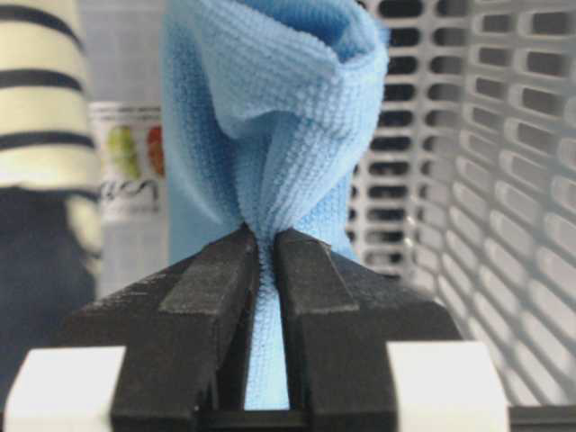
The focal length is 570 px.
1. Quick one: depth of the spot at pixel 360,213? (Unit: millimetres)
343 mm
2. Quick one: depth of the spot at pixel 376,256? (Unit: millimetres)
351 mm
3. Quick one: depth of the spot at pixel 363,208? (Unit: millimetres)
342 mm
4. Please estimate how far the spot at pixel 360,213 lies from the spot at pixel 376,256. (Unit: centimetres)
2.9 cm
